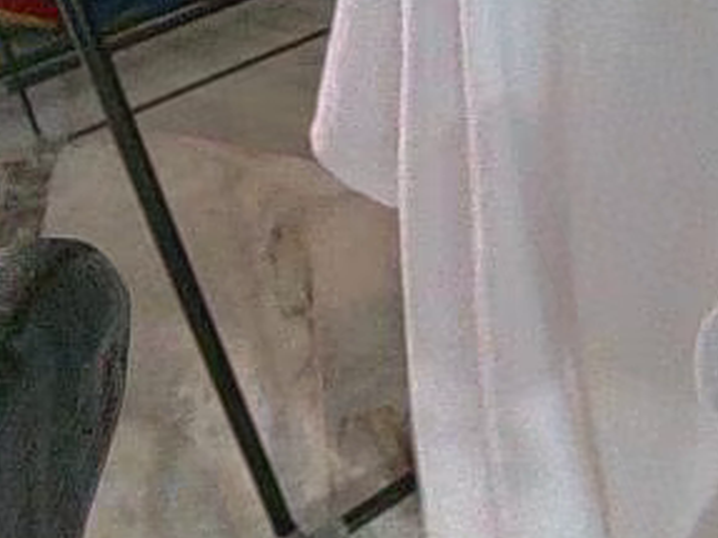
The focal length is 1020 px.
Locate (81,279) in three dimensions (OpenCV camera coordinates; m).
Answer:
(-0.025, 0.001, 0.091)

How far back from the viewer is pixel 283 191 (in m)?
1.119

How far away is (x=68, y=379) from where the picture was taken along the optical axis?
0.084 m

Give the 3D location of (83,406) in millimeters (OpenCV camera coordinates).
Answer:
(-24, 12, 88)

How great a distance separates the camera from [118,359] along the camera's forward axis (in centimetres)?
10.2

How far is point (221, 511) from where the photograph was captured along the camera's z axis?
87.5cm

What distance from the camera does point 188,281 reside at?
0.702 meters

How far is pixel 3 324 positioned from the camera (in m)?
0.078

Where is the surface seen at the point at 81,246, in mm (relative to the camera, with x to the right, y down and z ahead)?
(-26, -2, 94)

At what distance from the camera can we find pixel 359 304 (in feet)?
3.314

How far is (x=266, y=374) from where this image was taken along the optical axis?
0.961m

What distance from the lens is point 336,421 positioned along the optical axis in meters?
0.926
